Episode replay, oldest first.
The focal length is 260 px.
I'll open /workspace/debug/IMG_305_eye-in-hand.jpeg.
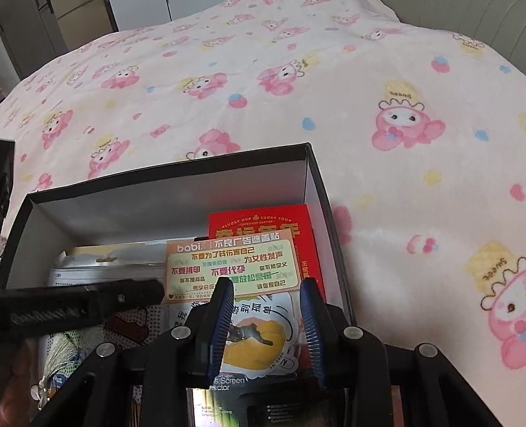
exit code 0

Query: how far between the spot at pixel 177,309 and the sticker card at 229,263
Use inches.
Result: 2.2
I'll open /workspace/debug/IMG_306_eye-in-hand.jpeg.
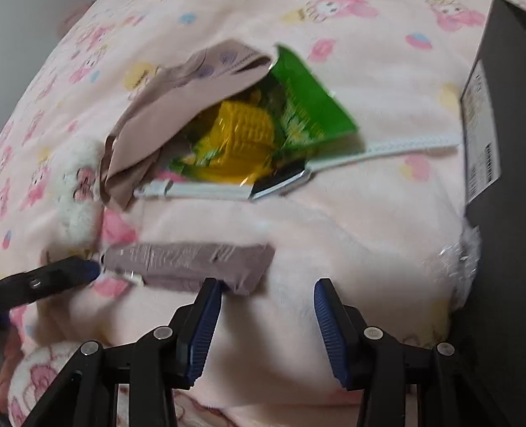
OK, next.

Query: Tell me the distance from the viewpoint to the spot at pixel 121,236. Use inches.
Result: 7.1
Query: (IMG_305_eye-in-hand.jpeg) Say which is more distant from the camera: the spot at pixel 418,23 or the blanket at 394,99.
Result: spot at pixel 418,23
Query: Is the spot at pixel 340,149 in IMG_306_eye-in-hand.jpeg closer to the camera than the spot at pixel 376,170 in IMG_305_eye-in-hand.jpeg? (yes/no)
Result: yes
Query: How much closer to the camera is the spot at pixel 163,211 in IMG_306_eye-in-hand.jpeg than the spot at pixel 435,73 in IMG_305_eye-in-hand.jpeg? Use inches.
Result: 1.8
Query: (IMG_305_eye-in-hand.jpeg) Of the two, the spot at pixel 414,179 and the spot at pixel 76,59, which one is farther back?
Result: spot at pixel 76,59
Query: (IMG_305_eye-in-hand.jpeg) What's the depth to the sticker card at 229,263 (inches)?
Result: 7.7
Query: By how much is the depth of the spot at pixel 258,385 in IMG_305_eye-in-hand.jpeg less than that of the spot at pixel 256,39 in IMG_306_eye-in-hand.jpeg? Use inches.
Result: 2.8
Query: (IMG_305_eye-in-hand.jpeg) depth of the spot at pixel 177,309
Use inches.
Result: 7.0
